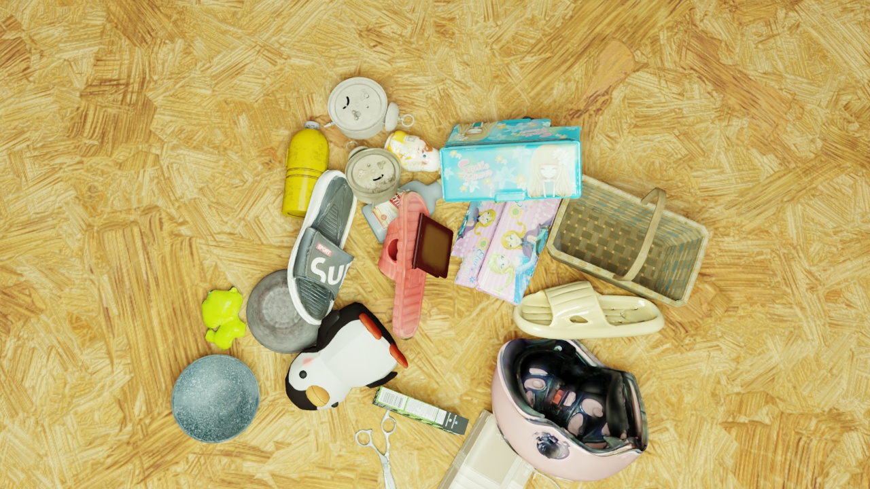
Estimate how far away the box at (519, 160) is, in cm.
102.6
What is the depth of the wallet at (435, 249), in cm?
104.2
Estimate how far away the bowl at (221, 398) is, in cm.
100.4
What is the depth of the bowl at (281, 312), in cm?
103.0
